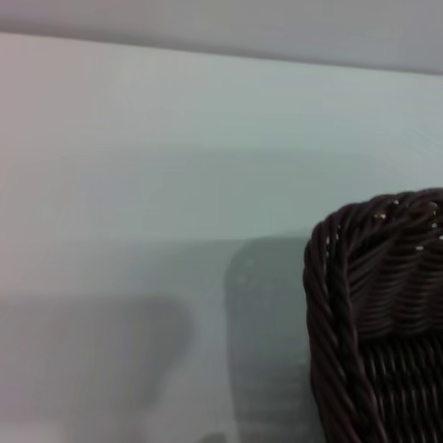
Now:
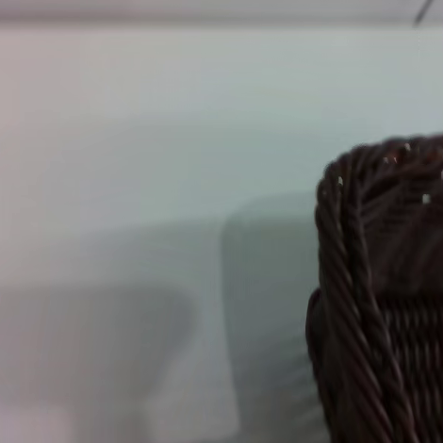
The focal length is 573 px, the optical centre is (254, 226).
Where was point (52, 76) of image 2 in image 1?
[87, 53]
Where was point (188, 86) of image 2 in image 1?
[222, 78]
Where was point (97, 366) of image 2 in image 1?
[102, 346]
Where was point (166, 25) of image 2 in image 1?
[207, 15]
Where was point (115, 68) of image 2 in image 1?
[151, 52]
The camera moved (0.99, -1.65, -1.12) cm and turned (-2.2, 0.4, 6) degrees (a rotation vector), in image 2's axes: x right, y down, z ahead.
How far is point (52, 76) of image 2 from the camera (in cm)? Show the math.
Match in image 1: (87, 53)
Lens distortion: small
Corrected for the turn = (87, 53) rotated by (2.2, -0.4, -6) degrees = (62, 47)
Parallax in y = 47 - 76 = -29 px
Pixels from centre = 47 - 226 = -179 px
Depth = (focal length * move down - pixels from centre * move ahead) / parallax = (573 * (-1.65) - (-179) * (-1.12)) / (-29) = (-945.45 - 200.48) / (-29) = -1145.93 / (-29) = 39.5 cm
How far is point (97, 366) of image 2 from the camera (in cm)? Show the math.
Match in image 1: (102, 346)
Lens distortion: small
Corrected for the turn = (102, 346) rotated by (2.2, -0.4, -6) degrees = (111, 339)
Parallax in y = 339 - 366 = -27 px
Pixels from centre = 339 - 226 = 113 px
Depth = (focal length * move down - pixels from centre * move ahead) / parallax = (573 * (-1.65) - 113 * (-1.12)) / (-27) = (-945.45 - (-126.56)) / (-27) = -818.89 / (-27) = 30.3 cm
